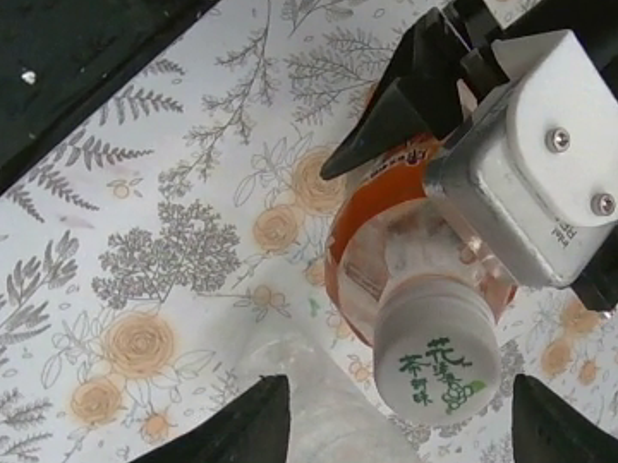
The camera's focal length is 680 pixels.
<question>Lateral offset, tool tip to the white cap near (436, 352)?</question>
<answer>Right by 0.8 centimetres</answer>
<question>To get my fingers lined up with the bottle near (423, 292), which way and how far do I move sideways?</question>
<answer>Right by 0.5 centimetres</answer>
